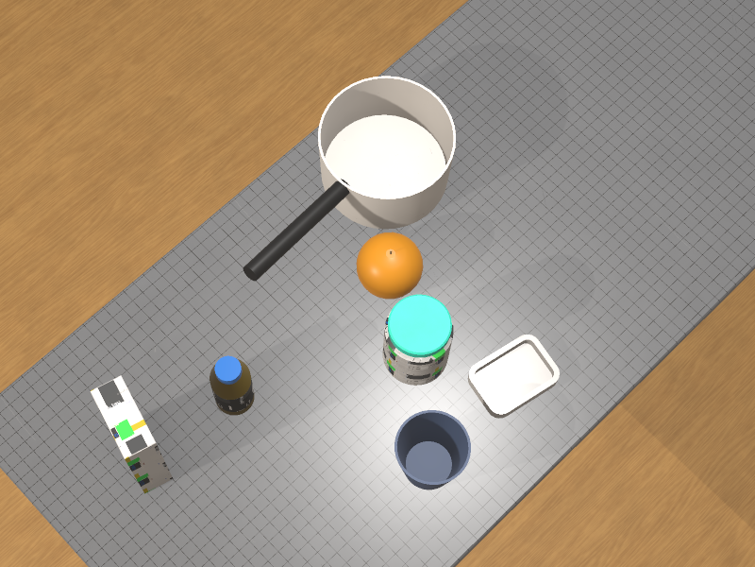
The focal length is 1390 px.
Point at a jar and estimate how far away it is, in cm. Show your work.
Location: (417, 339)
Edges: (384, 335), (450, 344)
Apparent size = √((450 − 384)² + (344 − 335)²) = 67 px
Real size ≈ 7.7 cm
Distance from the camera = focal length × real size / apparent size = 1390 × 7.7 / 67 = 159.7 cm
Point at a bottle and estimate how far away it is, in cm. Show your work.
Location: (232, 386)
Edges: (213, 390), (251, 380)
Apparent size = √((251 − 213)² + (390 − 380)²) = 39 px
Real size ≈ 4.5 cm
Distance from the camera = focal length × real size / apparent size = 1390 × 4.5 / 39 = 160.4 cm
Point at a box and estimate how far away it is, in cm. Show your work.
Location: (131, 434)
Edges: (116, 443), (146, 427)
Apparent size = √((146 − 116)² + (443 − 427)²) = 34 px
Real size ≈ 3.6 cm
Distance from the camera = focal length × real size / apparent size = 1390 × 3.6 / 34 = 147.2 cm
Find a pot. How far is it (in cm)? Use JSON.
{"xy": [375, 159], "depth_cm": 179.3}
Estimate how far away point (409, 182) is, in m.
1.782
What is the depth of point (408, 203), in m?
1.696
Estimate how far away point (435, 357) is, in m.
1.600
